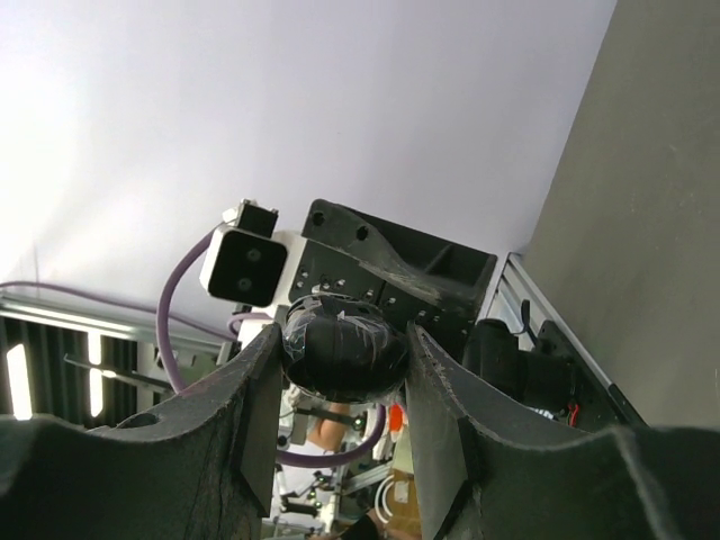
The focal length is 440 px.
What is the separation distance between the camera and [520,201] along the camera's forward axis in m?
0.720

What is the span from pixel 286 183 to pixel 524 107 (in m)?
0.387

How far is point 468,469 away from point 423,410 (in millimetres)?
42

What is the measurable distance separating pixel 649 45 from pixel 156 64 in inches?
25.23

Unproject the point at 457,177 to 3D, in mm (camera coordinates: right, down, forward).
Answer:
(156, -155, 707)

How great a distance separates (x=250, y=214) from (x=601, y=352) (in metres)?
0.392

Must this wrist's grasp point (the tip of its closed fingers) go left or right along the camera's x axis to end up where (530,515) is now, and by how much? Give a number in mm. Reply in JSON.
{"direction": "right", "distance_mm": 25}

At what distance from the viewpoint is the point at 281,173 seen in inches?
27.95

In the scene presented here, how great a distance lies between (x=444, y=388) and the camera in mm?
92

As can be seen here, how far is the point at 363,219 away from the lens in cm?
22.8

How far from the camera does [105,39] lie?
0.630 meters

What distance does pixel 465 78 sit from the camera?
0.647 m

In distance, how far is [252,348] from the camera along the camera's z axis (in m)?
0.117

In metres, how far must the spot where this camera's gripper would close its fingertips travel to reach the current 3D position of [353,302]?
0.015

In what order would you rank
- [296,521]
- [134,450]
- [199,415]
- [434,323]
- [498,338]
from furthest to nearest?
[296,521]
[498,338]
[434,323]
[199,415]
[134,450]

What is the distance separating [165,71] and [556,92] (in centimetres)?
58.0

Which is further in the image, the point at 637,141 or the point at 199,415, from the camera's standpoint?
the point at 637,141

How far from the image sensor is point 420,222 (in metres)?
0.740

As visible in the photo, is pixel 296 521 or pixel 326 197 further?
pixel 296 521

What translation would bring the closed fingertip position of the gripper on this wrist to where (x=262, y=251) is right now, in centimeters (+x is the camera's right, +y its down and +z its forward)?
(-5.5, -3.3, 11.6)

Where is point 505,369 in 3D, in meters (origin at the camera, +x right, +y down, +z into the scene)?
(0.150, 0.098, 0.451)

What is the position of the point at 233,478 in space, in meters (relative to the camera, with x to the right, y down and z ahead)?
(-0.023, 0.037, 0.078)

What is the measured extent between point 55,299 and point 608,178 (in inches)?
35.96

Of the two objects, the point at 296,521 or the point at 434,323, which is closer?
the point at 434,323

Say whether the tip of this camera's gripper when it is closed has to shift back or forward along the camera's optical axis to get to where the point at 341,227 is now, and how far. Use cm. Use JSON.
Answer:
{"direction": "forward", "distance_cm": 7.5}

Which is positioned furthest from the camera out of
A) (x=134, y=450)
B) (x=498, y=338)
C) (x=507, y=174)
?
(x=507, y=174)

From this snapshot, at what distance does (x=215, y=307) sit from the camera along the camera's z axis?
2.673 feet
